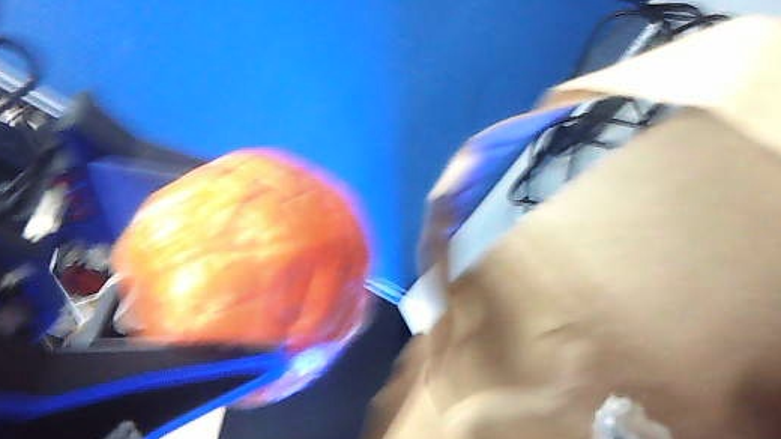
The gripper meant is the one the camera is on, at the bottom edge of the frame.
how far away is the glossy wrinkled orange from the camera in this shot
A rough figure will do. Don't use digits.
one hundred ninety-two millimetres
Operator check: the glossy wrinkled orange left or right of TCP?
left
